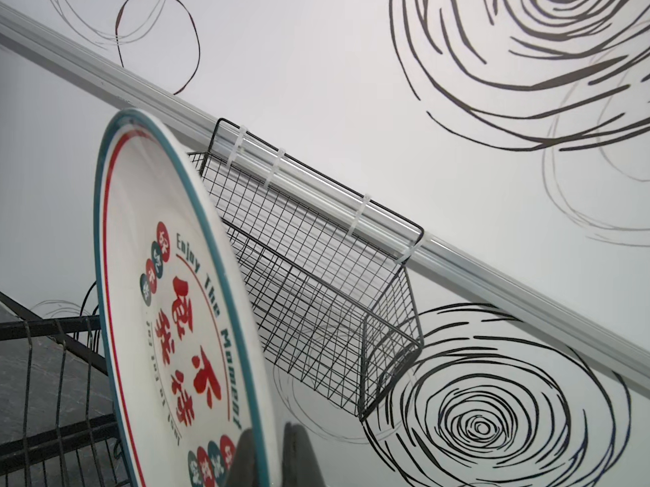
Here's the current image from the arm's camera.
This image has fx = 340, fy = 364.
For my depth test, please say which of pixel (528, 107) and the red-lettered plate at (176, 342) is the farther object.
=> Pixel (528, 107).
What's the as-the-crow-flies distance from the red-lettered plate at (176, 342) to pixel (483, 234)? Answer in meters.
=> 0.365 meters.
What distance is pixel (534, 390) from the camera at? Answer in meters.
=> 0.466 meters.
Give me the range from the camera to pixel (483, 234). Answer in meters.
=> 0.411 meters.
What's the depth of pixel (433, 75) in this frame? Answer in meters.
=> 0.373 meters.
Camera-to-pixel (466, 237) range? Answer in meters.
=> 0.414 meters.
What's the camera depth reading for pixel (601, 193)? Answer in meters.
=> 0.389 meters.
